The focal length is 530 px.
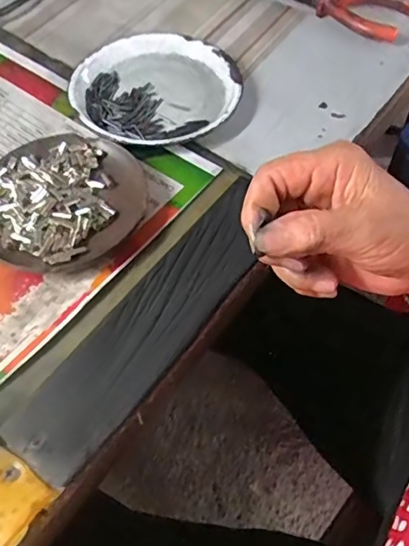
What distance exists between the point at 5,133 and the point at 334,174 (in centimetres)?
27.6

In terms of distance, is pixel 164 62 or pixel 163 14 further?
pixel 163 14

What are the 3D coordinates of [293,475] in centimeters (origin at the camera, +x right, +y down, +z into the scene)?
(15.3, 34.6, 88.7)

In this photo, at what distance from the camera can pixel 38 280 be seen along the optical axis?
0.343 meters

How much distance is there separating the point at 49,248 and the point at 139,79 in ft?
0.621

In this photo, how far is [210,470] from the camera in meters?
0.912

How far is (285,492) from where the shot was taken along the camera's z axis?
87.4 cm

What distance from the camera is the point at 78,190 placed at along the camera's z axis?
36.7cm

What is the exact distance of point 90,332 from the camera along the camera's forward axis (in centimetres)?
32.7

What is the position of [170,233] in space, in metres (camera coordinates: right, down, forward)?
(-0.023, -0.027, 0.357)

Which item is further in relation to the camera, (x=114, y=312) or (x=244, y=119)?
(x=244, y=119)

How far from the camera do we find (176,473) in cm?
90.6

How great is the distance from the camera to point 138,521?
1.605 ft

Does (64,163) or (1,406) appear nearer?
(1,406)

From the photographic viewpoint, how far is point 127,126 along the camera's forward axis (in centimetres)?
41.0

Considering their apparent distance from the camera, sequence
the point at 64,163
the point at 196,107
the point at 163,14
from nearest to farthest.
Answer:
the point at 64,163, the point at 196,107, the point at 163,14

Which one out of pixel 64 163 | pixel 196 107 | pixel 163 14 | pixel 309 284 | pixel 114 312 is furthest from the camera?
pixel 163 14

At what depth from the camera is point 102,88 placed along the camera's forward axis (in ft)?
1.469

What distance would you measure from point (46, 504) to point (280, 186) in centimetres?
20.3

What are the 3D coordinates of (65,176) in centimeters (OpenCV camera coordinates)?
(-9.6, -6.7, 37.0)

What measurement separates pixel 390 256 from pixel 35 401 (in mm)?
209

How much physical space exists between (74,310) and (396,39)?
37.1 cm

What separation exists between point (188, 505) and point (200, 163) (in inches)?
26.38
